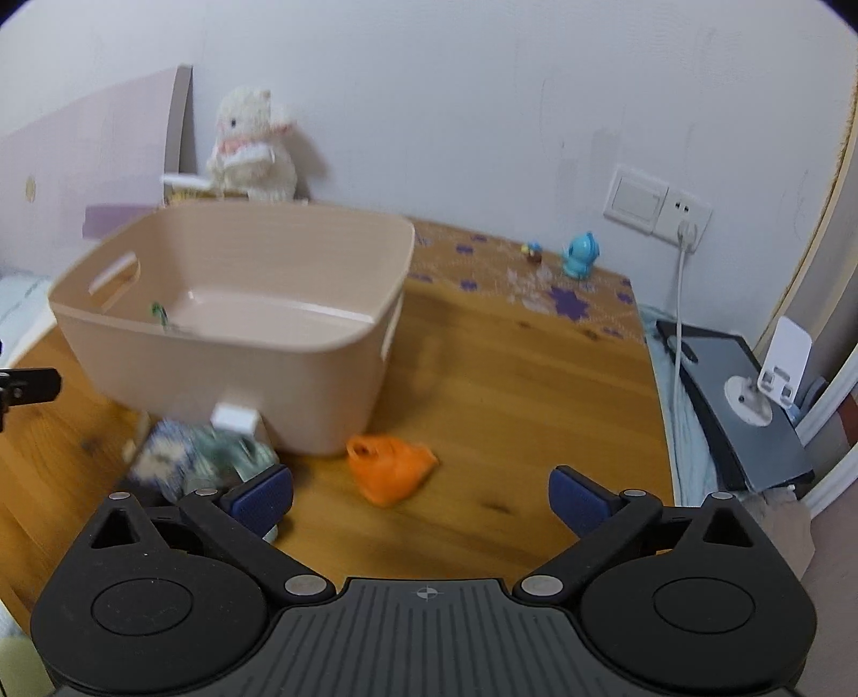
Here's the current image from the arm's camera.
If a card slides sideways across the lens and the packets at (199, 456) is still visible after the crumpled wrapper at (392, 467) is hidden, which side did the card come from, left or right?
Answer:
right
Of the crumpled wrapper at (392, 467) or the packets at (199, 456), which would a left-moving sweep hit last?
Answer:
the packets
